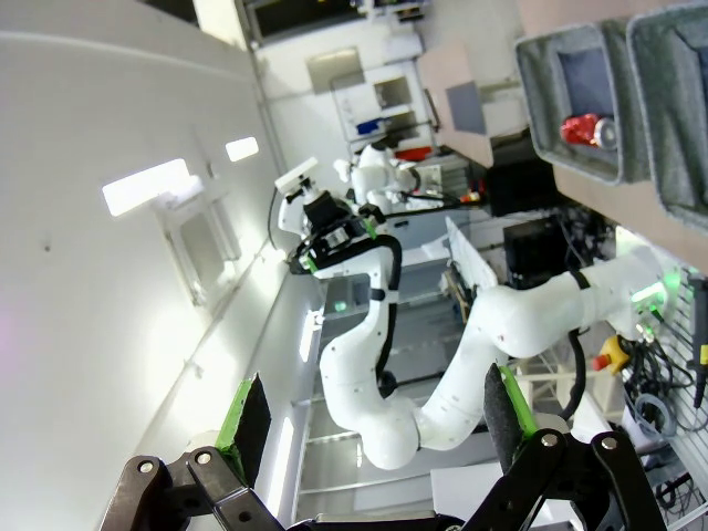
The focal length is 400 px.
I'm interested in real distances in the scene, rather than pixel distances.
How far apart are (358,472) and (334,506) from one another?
440 millimetres

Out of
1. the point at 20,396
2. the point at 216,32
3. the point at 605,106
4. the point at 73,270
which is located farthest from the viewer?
the point at 216,32

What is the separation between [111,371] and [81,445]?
419 millimetres

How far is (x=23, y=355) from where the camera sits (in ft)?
3.848

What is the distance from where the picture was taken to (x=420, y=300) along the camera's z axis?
544.1cm

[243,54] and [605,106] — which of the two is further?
[243,54]

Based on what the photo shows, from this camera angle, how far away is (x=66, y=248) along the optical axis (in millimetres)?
1547

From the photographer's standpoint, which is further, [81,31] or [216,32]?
[216,32]

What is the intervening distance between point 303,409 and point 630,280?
3.493 meters

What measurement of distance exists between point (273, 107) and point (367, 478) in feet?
15.694

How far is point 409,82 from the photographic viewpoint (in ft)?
16.557

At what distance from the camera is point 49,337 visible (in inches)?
52.41

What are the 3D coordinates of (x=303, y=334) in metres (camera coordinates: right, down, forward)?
(-0.568, 0.680, 4.550)

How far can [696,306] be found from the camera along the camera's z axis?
1.674ft

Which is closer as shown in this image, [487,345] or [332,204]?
[332,204]

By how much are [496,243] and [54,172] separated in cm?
292.4

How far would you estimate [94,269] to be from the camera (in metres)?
1.720

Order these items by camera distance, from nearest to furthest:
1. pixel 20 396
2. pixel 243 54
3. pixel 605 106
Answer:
pixel 605 106
pixel 20 396
pixel 243 54

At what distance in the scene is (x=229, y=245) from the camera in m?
3.291

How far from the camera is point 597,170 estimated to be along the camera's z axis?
509 millimetres

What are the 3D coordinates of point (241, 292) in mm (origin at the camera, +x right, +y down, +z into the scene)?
(-948, 151, 3345)

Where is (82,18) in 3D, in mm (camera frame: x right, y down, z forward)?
(-1695, -1603, 1733)

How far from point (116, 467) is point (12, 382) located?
25.44 inches
